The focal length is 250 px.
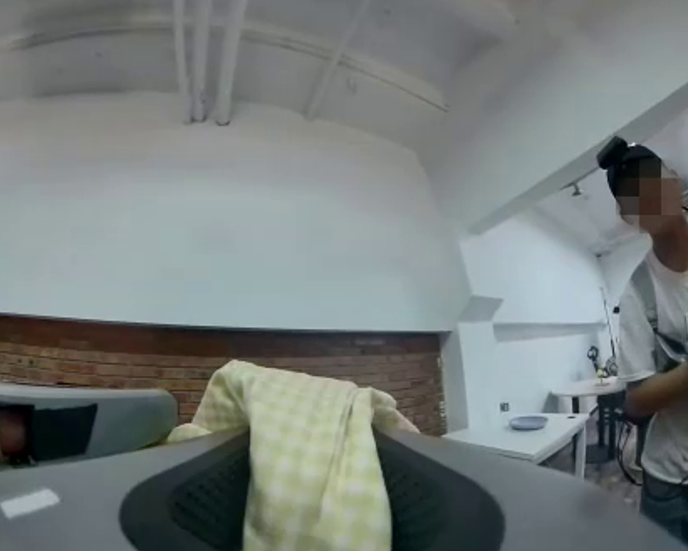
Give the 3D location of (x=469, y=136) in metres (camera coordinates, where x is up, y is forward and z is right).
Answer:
(1.071, 1.772, 0.966)

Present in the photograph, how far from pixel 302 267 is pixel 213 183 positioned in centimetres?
71.1

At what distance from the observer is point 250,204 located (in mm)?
1370

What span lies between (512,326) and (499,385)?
77.7 cm

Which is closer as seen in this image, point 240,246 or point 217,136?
point 240,246

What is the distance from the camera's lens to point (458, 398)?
5.132 ft

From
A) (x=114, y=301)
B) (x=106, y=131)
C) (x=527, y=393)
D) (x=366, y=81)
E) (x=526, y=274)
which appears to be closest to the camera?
(x=114, y=301)

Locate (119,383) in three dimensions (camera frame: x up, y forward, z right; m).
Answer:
(-0.504, 0.881, -1.079)

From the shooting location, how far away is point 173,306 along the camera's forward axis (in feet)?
3.358

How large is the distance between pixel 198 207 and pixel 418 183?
1.710m

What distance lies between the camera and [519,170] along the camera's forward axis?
1438 mm

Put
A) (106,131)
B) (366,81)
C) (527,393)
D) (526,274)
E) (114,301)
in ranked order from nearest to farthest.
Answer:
(114,301) < (106,131) < (366,81) < (527,393) < (526,274)

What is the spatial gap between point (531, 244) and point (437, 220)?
1623 millimetres

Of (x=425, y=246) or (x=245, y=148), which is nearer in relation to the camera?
(x=245, y=148)

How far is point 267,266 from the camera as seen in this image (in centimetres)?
129.3

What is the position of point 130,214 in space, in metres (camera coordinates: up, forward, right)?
(0.350, 1.051, -1.099)

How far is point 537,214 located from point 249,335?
12.883ft

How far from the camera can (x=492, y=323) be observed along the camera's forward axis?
74.85 inches

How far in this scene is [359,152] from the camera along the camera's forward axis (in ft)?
6.350

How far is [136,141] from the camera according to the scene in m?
1.185

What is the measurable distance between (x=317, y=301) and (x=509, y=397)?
1.946m

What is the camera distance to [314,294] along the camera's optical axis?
4.463 feet

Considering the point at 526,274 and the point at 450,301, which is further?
the point at 526,274
